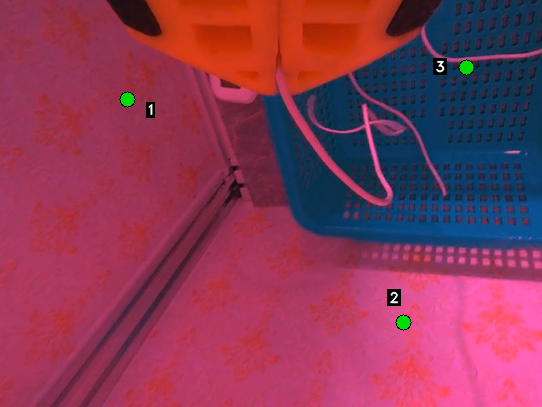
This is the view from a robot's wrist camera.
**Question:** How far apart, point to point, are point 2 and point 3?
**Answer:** The distance is about 9.5 inches.

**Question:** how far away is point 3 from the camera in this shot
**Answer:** About 13.1 inches.

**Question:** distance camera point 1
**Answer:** That's 16.0 inches.

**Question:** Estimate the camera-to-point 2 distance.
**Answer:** Somewhere near 13.0 inches.

